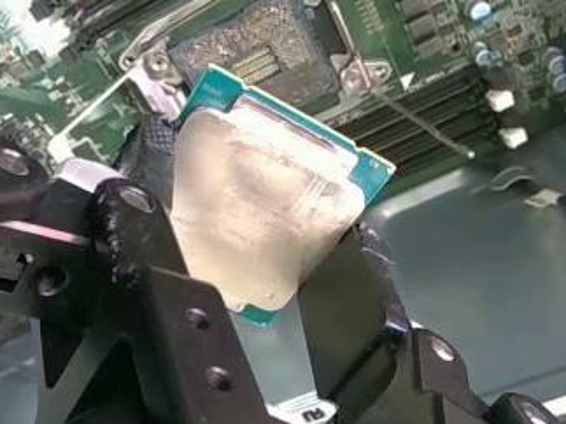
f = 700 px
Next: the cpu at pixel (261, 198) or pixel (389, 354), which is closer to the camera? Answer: pixel (389, 354)
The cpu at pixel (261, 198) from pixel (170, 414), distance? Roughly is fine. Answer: approx. 8cm
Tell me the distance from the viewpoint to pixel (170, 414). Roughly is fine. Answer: approx. 7cm
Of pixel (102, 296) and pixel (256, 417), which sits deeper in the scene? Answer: pixel (102, 296)
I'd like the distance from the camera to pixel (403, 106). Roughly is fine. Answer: approx. 32cm
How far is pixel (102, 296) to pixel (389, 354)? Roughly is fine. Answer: approx. 5cm
